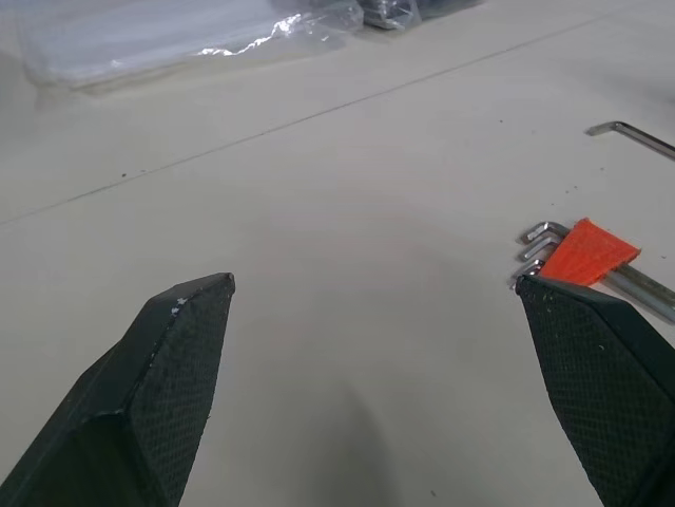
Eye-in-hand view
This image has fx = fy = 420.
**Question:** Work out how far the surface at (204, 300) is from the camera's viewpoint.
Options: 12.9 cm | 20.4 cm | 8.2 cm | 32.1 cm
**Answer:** 8.2 cm

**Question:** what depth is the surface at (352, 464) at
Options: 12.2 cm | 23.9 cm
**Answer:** 12.2 cm

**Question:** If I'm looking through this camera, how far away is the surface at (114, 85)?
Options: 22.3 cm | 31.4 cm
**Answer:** 31.4 cm

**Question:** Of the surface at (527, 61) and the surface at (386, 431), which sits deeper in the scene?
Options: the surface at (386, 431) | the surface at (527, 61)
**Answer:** the surface at (527, 61)

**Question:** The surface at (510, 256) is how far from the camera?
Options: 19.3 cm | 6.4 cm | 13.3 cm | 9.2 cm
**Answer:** 19.3 cm

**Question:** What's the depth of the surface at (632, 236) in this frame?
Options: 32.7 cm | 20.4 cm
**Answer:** 20.4 cm

